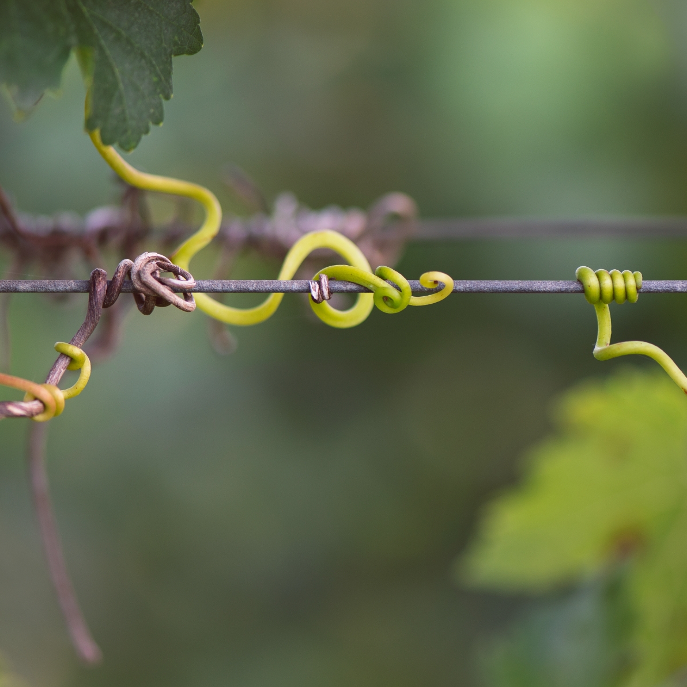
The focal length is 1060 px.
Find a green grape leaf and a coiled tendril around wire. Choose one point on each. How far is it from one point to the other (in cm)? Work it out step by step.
Green grape leaf: at (593, 486), depth: about 29.4 cm
Coiled tendril around wire: at (290, 262), depth: about 15.5 cm
Gap in the image plane: about 9.1 cm
Depth gap = 29.4 - 15.5 = 13.9 cm
Straight-line distance = sqrt(gap in the image plane^2 + depth gap^2) = sqrt(9.1^2 + 13.9^2) = 16.6 cm
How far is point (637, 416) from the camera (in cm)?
29.0
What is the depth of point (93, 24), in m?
0.144
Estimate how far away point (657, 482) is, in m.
0.289
